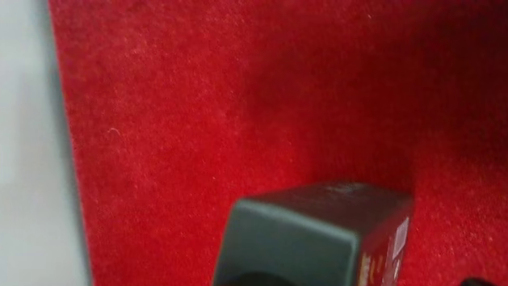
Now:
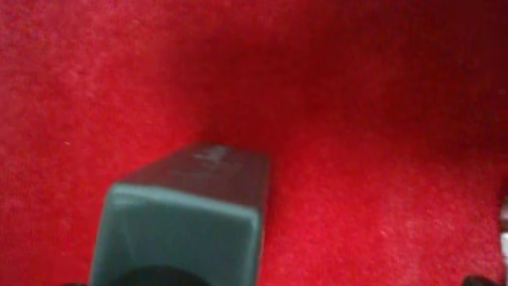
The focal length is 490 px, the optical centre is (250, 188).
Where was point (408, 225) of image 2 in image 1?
out of view
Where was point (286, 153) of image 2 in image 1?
[431, 193]
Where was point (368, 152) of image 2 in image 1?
out of view
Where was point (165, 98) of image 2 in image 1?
[308, 138]
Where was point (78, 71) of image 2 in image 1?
[226, 112]
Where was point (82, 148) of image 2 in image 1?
[227, 182]
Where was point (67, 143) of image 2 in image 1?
[213, 177]
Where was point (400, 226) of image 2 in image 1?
out of view
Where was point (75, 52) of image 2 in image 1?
[225, 94]
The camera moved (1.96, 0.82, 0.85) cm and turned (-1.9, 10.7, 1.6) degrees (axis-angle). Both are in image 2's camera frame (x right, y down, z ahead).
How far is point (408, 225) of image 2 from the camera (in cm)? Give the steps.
In image 1: out of view, so can't triangulate
Depth ≈ 19.1 cm
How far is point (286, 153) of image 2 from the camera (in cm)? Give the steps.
In image 1: (431, 193)
Lens distortion: small
Corrected for the turn = (431, 193) rotated by (1.9, -10.7, -1.6) degrees = (333, 173)
Disparity in x = 333 - 286 = 47 px
Pixels from centre = 333 - 250 = 83 px
Depth = (focal length * move right - pixels from centre * move ahead) / disparity = (490 * 1.96 - 83 * 0.85) / 47 = (960.4 - 70.55) / 47 = 889.85 / 47 = 18.9 cm
